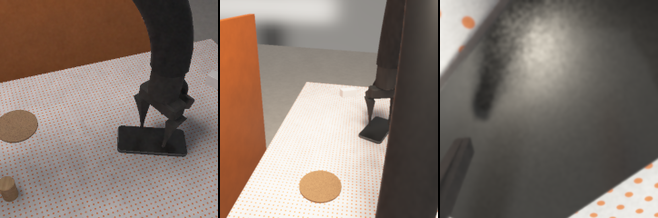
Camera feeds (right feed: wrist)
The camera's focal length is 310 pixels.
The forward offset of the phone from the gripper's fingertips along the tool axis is 0.009m.
